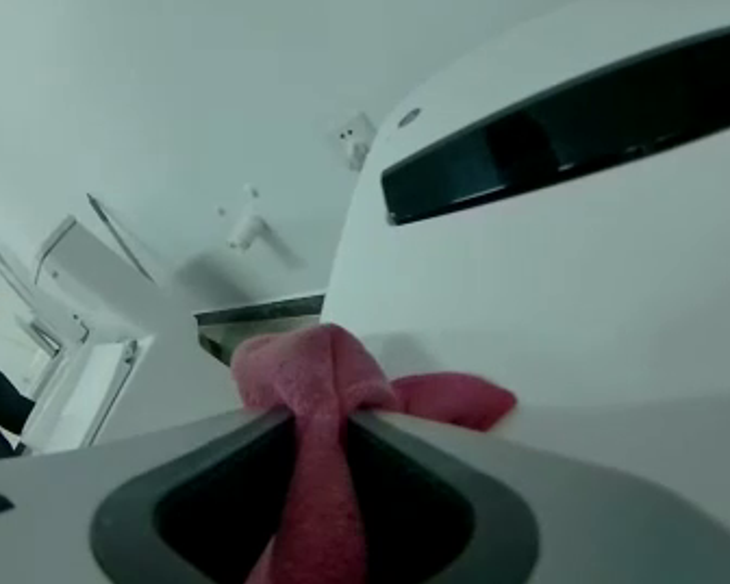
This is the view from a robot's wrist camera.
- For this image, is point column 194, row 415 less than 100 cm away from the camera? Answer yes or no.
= Yes.
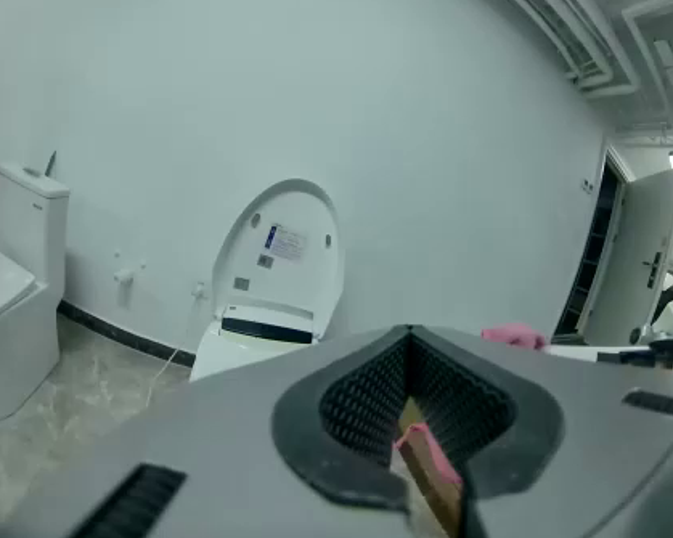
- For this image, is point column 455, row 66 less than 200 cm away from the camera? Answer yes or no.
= Yes.
